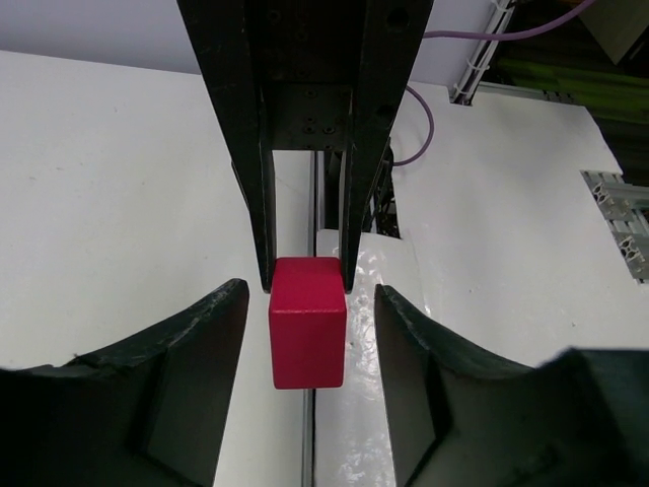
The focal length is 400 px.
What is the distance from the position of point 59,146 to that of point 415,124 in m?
0.60

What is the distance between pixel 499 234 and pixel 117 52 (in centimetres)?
76.4

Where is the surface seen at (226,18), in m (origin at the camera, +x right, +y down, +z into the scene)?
(-0.031, -0.071, 0.123)

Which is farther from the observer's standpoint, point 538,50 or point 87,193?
point 538,50

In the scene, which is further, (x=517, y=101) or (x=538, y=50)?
(x=538, y=50)

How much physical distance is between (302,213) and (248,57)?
0.47m

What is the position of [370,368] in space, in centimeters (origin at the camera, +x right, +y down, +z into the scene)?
(5.5, 14.6, 47.9)

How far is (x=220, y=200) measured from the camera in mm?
590

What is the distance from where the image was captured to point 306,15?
0.449 ft

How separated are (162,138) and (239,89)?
0.56m

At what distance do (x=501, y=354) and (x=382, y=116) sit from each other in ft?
1.55

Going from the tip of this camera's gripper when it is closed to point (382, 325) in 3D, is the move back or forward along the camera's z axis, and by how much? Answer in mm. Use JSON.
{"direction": "back", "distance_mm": 20}

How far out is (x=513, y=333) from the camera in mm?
546

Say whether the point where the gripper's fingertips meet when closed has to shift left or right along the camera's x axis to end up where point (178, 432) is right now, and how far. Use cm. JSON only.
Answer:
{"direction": "left", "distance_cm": 2.5}

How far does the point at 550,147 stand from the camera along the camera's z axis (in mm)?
783

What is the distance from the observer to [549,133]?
80.9cm

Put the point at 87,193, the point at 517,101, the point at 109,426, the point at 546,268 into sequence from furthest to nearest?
the point at 517,101 > the point at 546,268 > the point at 87,193 > the point at 109,426

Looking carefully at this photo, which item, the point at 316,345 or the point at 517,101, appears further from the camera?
the point at 517,101

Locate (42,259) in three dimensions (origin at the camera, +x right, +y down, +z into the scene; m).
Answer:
(-0.355, 0.015, 0.495)

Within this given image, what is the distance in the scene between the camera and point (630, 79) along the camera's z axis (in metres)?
2.78

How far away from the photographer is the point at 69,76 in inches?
27.13

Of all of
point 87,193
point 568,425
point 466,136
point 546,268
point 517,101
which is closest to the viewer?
point 568,425

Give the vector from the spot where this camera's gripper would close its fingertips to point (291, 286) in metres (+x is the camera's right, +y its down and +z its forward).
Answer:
(-0.007, 0.000, 0.015)

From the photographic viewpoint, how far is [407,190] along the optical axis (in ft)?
2.18

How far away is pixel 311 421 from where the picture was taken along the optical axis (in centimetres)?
44.1

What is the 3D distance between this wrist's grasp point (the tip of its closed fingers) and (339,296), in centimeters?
1.5

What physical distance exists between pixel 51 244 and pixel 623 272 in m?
0.84
